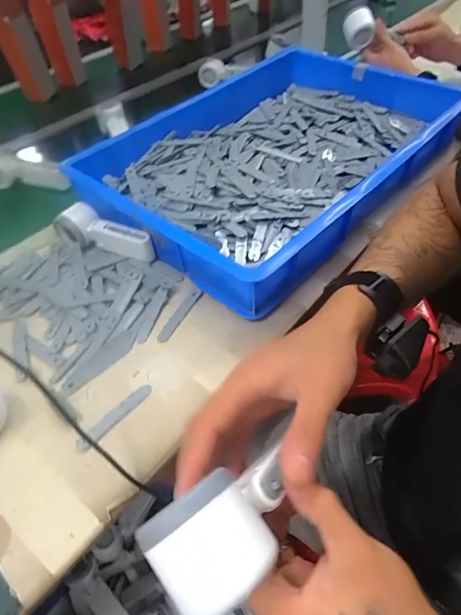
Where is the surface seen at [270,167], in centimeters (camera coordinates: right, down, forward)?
(6.7, -23.5, 67.7)

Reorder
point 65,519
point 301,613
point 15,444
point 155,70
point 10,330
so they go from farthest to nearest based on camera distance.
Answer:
point 155,70 > point 10,330 > point 15,444 > point 65,519 > point 301,613

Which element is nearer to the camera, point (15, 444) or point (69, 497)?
point (69, 497)

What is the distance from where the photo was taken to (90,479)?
0.39m

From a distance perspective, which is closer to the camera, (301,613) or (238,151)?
(301,613)

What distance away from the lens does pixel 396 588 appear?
0.22 metres

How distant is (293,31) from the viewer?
1382 millimetres

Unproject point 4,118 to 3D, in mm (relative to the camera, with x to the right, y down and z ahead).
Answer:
(-619, -514, 1121)

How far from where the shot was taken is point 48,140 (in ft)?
3.08

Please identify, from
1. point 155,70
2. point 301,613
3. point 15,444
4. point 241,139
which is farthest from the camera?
point 155,70

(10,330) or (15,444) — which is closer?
(15,444)

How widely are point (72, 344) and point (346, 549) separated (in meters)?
0.39

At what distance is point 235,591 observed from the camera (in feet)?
0.57

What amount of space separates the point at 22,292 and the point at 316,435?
0.48 meters

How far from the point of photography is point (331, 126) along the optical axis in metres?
0.79

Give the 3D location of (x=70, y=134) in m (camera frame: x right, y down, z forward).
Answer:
(-0.374, -0.404, 0.954)

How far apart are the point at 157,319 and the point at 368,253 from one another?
27.5 centimetres

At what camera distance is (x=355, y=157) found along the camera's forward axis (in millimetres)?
711

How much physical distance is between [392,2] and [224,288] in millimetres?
1596

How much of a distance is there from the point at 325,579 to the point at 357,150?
2.291 feet

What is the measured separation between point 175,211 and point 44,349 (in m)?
0.25

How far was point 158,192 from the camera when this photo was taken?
59.6 cm

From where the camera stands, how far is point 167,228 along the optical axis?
20.68 inches
